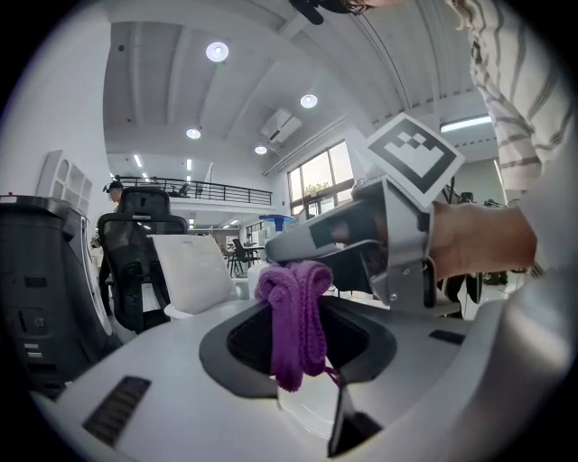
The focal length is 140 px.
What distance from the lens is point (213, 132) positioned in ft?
14.92

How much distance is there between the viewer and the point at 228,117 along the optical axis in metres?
4.12

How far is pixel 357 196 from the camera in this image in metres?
0.11

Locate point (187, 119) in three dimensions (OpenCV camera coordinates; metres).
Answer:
(-3.928, -4.180, 3.546)

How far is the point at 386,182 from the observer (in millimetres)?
92

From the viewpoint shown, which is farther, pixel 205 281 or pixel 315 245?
pixel 205 281

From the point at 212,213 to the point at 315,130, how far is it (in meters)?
5.45

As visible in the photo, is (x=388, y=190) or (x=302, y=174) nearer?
(x=388, y=190)

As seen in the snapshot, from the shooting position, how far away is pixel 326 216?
0.12m

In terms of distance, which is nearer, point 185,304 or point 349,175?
point 185,304

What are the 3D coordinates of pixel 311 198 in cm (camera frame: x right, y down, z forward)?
(83.3, -128.8, 559.3)

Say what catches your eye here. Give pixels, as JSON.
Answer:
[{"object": "small bunched purple knitted cloth", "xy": [293, 310]}]

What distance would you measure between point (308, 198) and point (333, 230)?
5.77 m

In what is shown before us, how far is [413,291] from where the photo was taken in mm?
95

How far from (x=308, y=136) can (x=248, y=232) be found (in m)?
5.49

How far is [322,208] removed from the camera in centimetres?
524.9

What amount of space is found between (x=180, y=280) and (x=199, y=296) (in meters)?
0.14

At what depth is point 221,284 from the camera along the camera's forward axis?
77.7 centimetres
